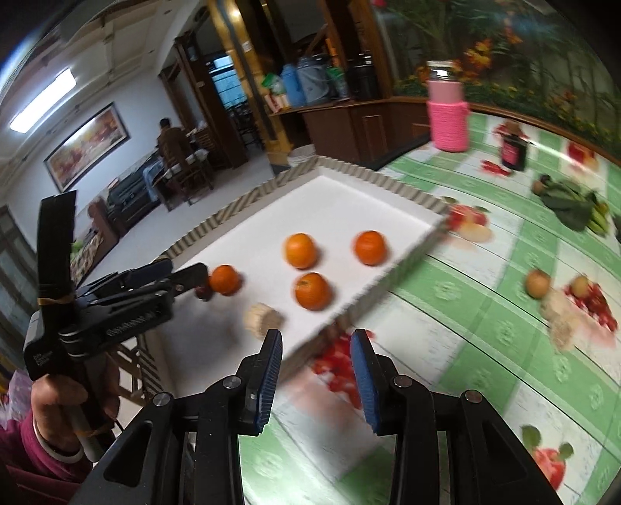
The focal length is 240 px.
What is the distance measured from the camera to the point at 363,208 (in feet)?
0.937

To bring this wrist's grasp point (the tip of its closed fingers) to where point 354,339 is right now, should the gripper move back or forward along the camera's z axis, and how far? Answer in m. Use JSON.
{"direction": "back", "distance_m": 0.018}

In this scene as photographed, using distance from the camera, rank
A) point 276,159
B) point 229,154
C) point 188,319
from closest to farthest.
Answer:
point 188,319 → point 276,159 → point 229,154

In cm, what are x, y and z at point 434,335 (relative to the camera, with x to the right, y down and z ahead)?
(9.4, 4.5, 16.5)

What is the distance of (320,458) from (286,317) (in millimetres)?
122

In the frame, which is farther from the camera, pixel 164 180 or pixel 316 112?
pixel 164 180

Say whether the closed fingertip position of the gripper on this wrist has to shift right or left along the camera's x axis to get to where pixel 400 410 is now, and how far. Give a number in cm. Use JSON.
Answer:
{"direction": "right", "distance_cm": 2.8}

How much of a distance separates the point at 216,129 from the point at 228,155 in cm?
47.2

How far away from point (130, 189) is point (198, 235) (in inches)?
181.47

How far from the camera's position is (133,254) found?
244.7cm

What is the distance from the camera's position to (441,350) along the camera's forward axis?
154mm

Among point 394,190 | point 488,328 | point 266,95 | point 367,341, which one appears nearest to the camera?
point 367,341

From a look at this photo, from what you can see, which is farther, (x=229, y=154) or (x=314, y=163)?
(x=229, y=154)

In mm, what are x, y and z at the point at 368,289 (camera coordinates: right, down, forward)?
(41, 10, 171)

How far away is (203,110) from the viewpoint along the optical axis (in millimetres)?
2639

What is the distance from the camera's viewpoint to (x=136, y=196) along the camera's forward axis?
10.788 feet

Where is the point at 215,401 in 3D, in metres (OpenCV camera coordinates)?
(-0.031, 0.039, 0.064)

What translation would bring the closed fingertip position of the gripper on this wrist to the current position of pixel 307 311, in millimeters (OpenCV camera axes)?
(-6, -6, 80)

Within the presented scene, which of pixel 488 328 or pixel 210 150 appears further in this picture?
pixel 210 150

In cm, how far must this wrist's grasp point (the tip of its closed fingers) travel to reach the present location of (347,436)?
7.5

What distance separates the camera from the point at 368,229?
0.259 m

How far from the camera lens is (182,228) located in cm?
234.3

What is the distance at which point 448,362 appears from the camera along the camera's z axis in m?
0.146

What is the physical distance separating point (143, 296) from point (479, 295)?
0.850 ft

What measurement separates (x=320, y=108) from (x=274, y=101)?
0.566 metres

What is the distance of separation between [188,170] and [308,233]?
3.121 metres

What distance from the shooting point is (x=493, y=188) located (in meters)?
0.262
